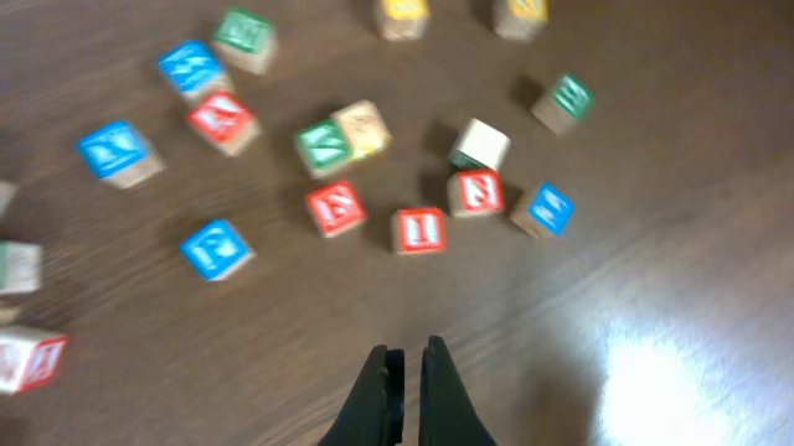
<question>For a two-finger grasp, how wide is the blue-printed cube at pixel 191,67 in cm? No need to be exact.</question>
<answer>Best guess: 3 centimeters.</answer>
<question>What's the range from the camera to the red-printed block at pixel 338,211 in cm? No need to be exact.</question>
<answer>It's about 28 centimeters away.</answer>
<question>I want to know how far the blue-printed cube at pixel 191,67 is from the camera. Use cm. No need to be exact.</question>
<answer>28 centimeters from the camera.</answer>
